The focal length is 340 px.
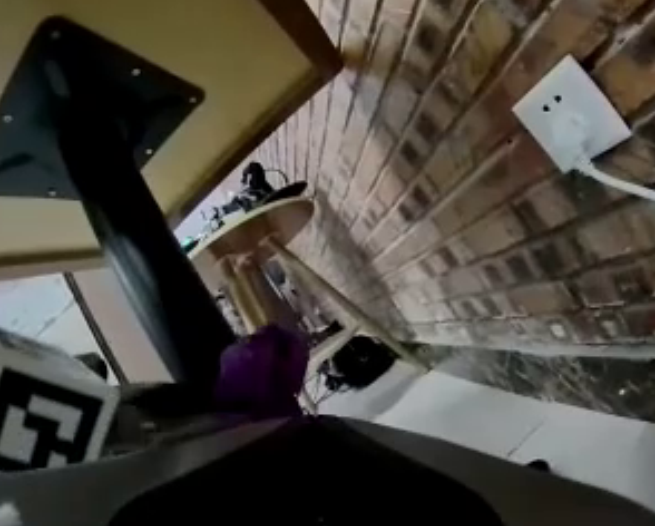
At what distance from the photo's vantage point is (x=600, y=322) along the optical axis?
372 millimetres

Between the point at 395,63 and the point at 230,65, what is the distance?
23.2 cm

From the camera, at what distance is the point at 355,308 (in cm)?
114.8

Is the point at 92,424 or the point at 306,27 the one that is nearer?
the point at 92,424

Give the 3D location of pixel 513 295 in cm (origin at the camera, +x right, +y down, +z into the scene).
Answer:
(31.2, 5.5, 52.1)

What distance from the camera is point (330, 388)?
1.792 metres

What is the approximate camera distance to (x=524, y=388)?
0.609 m

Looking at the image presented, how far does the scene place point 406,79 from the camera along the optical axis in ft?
1.436

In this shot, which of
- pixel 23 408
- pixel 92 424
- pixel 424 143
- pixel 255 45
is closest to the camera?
pixel 23 408

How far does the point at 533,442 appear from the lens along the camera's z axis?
1.581ft

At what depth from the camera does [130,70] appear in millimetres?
314

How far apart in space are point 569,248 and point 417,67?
30.4 centimetres

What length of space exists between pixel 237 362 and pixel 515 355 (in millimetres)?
554

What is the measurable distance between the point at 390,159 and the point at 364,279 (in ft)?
2.326

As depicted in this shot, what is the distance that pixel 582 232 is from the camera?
334 mm

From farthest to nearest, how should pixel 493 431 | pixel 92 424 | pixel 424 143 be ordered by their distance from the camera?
pixel 493 431
pixel 424 143
pixel 92 424

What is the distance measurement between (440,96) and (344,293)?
4.624 ft

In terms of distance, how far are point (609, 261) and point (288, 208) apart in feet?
2.903

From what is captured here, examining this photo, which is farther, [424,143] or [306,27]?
[424,143]

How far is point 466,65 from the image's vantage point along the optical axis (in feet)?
1.107

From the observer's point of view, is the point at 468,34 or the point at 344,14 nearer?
the point at 468,34

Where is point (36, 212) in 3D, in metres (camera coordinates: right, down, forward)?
(-0.426, -0.073, 0.396)

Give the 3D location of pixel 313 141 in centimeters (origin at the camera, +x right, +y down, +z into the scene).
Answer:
(-3.9, -33.6, 89.4)
